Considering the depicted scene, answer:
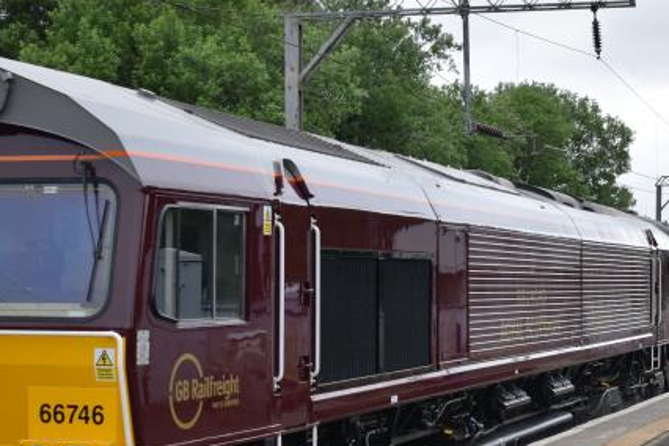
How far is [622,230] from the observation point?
21307mm

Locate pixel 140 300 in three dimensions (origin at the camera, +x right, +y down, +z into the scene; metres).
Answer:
(-1.03, 0.41, 7.43)

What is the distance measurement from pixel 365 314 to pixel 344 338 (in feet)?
1.69

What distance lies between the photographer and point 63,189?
25.2 feet

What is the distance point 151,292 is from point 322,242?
8.83ft

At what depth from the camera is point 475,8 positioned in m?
21.8

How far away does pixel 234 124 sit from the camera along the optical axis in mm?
9910

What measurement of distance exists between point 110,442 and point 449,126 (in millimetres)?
39467

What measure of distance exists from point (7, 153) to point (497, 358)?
7.75 metres

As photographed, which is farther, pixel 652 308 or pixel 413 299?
pixel 652 308

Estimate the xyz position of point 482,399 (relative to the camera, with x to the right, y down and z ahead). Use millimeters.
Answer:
(1601, 1906, 14921)

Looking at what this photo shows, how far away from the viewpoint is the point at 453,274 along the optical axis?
515 inches

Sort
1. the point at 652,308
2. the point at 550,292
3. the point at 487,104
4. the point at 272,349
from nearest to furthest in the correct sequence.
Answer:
the point at 272,349 < the point at 550,292 < the point at 652,308 < the point at 487,104

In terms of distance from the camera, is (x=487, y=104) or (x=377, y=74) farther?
(x=487, y=104)

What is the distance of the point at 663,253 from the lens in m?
23.9

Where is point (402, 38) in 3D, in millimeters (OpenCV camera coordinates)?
(2263, -6092, 46237)

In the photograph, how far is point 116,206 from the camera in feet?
24.8

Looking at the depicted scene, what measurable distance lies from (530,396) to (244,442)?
29.0 ft

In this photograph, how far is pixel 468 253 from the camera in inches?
537

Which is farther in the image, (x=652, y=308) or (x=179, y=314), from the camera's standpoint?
(x=652, y=308)

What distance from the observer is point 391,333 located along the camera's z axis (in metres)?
11.6

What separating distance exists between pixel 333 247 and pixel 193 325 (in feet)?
8.23

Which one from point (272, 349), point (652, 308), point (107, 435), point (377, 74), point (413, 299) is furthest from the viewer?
point (377, 74)
